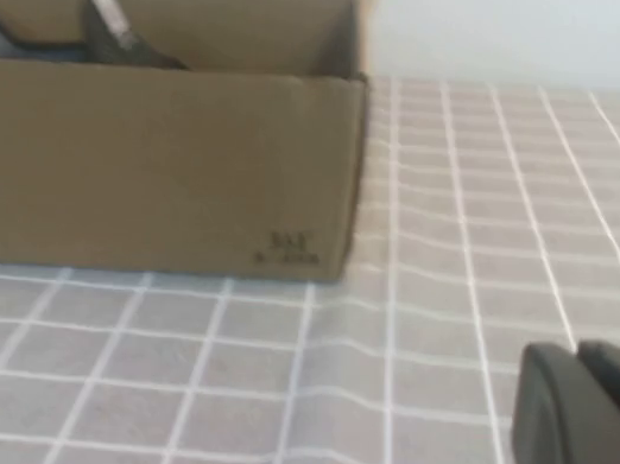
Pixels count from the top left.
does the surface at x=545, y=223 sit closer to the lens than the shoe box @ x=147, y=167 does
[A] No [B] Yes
A
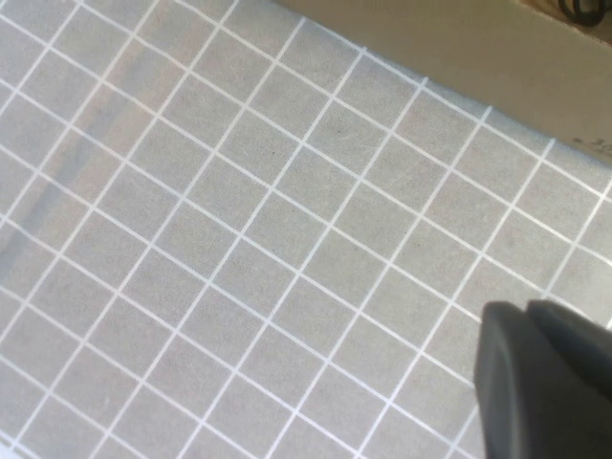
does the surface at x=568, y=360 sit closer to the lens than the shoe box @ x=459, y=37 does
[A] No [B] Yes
B
